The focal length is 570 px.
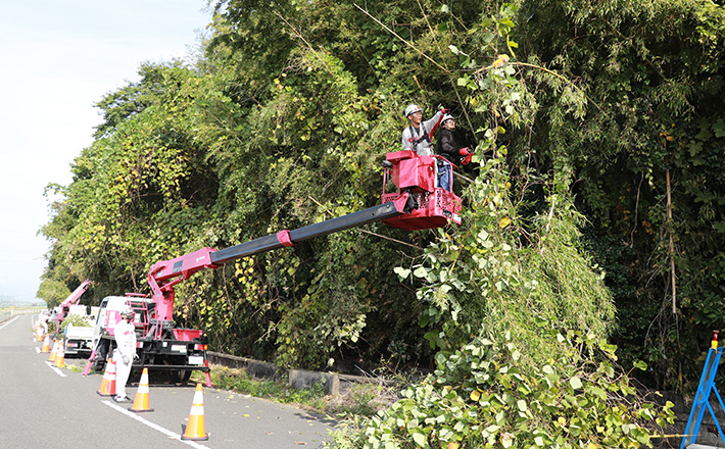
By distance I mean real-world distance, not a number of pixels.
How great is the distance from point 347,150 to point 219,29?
10020 mm

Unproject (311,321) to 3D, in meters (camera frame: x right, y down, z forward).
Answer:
(-1.03, 1.98, 11.51)

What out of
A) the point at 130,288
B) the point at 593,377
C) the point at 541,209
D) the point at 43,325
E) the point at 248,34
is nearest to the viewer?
the point at 593,377

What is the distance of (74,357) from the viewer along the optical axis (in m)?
19.9

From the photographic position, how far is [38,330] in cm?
3278

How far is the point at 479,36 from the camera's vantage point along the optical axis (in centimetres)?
766

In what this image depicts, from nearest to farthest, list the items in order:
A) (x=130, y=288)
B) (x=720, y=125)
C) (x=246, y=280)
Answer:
(x=720, y=125)
(x=246, y=280)
(x=130, y=288)

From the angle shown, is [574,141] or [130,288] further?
[130,288]

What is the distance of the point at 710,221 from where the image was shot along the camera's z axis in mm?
7363

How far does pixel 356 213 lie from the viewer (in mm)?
7301

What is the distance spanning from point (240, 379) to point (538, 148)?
8.91 metres

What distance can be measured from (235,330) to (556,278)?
1190cm

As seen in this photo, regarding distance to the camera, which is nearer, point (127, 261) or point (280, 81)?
point (280, 81)

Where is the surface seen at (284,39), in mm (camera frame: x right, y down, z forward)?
(-1637, -3883, 11867)

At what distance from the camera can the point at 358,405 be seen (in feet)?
30.4

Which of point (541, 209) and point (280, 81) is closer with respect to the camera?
point (541, 209)

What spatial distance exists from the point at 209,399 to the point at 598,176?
8149 mm

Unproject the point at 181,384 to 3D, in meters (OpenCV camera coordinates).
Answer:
(-4.25, 3.75, 13.29)

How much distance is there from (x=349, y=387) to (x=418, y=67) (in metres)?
5.78

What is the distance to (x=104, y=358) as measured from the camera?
47.3 feet

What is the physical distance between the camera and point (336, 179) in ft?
35.6

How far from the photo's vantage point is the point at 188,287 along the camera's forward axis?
15820 millimetres

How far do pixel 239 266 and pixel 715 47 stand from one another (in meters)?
10.5
